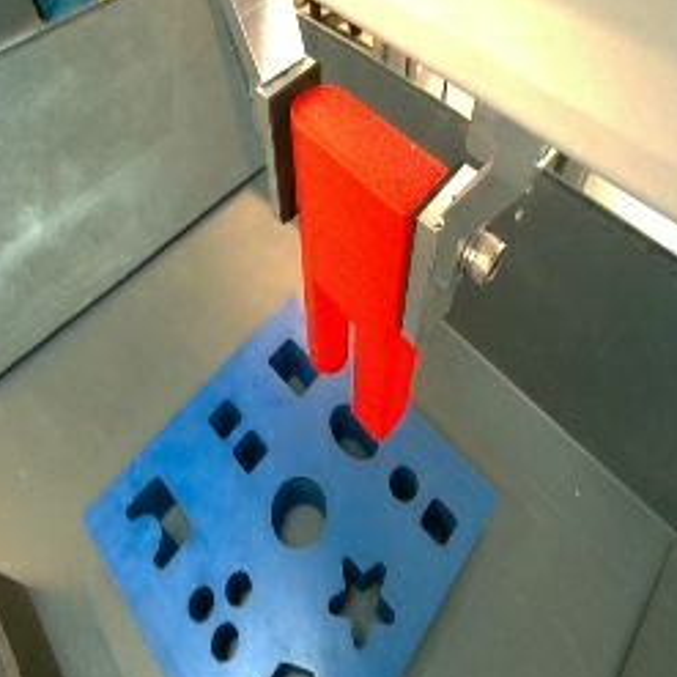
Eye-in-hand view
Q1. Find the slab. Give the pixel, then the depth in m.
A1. (360, 486), 0.332 meters

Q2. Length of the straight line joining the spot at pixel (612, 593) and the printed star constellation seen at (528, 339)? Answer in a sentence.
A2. I can't find the printed star constellation in this picture.

